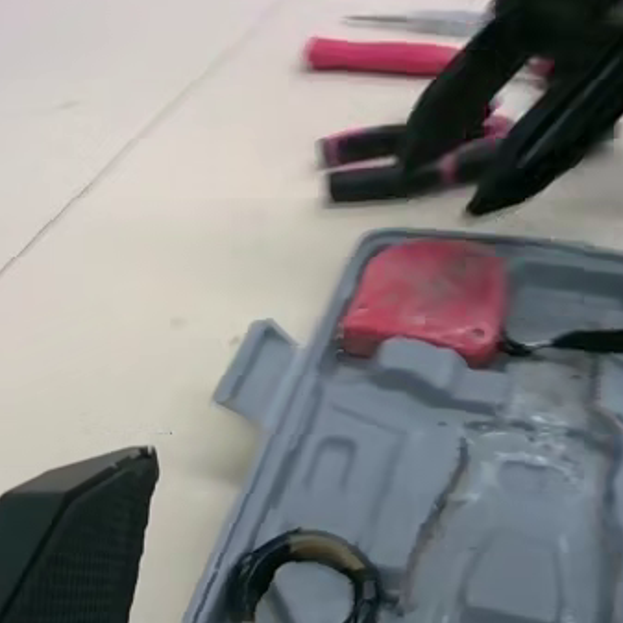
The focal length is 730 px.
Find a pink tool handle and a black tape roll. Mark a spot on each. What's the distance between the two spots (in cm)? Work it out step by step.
Pink tool handle: at (329, 54), depth ≈ 47.3 cm
Black tape roll: at (256, 570), depth ≈ 21.2 cm
Difference across the image ≈ 27.9 cm
Depth difference = 47.3 − 21.2 = 26.1 cm
Total distance = √(difference across the image² + depth difference²) = √(27.9² + 26.1²) = 38.2 cm
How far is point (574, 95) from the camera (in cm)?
24.8
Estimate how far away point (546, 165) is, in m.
0.254
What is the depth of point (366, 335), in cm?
27.4
